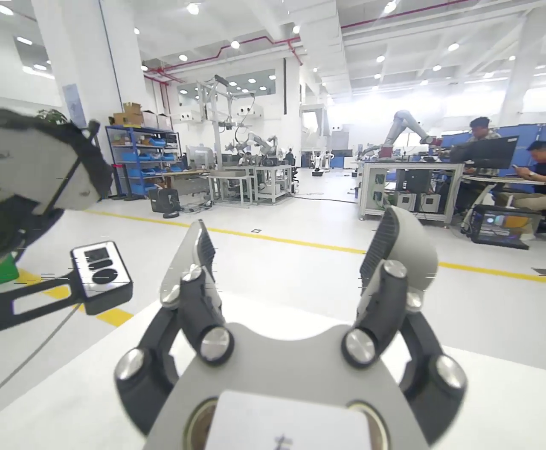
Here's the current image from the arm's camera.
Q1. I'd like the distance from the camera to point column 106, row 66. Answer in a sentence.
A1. From the lens, point column 106, row 66 is about 3.5 meters away.

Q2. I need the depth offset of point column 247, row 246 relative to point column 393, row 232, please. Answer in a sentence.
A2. Behind point column 393, row 232, at a greater camera distance, sits point column 247, row 246, by 2.2 meters.

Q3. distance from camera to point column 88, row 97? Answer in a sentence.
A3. Looking through the camera, point column 88, row 97 is about 3.3 meters away.

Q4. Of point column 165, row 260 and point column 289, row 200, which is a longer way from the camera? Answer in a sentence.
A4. In this photo, of point column 165, row 260 and point column 289, row 200, the more distant one is point column 289, row 200.

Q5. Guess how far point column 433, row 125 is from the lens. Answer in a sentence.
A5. The estimated depth of point column 433, row 125 from the camera is 5.9 meters.

